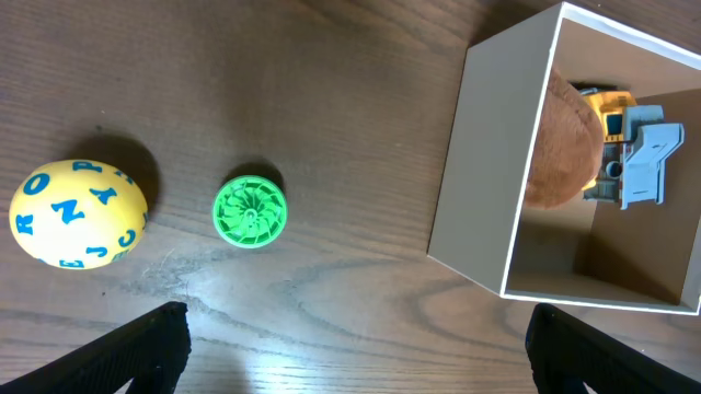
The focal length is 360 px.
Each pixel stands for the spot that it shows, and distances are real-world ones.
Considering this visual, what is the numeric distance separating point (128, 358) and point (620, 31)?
11.66 inches

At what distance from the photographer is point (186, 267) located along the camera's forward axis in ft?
0.871

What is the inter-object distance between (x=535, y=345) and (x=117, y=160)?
269 mm

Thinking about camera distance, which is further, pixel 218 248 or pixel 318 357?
pixel 318 357

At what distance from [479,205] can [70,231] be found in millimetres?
251

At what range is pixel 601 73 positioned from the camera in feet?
0.941

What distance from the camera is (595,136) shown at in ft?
0.861

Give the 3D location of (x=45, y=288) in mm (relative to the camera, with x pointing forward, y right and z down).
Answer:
(242, -211, 62)

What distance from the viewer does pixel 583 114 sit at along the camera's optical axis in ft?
0.848

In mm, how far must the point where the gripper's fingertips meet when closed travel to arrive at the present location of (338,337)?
227

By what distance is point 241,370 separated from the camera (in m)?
0.285

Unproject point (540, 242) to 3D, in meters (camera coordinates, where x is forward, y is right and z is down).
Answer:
(0.350, 0.185, 0.044)

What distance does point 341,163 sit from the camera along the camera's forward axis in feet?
0.951

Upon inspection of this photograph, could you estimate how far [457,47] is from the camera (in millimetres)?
308

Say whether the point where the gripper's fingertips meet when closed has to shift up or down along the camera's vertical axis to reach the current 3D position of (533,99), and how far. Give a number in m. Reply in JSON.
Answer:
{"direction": "up", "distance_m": 0.095}

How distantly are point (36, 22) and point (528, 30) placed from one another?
0.321 m

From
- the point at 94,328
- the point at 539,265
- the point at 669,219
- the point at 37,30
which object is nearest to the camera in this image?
the point at 37,30

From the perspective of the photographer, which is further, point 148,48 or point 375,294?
point 375,294

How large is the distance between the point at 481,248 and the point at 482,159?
0.216ft

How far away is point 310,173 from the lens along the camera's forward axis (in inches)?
11.17

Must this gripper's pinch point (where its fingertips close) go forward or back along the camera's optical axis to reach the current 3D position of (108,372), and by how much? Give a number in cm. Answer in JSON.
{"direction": "back", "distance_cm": 2.9}

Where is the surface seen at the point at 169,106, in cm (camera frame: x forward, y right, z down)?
(25.1, -13.1, -6.5)

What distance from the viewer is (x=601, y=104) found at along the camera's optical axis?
292mm

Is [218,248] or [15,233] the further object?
[218,248]

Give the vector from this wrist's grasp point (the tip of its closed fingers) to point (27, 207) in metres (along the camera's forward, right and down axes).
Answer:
(0.089, -0.169, -0.029)

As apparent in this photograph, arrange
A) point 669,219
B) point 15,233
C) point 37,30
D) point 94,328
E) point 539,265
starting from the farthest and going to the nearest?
point 539,265
point 669,219
point 94,328
point 37,30
point 15,233

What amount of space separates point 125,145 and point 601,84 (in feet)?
1.269
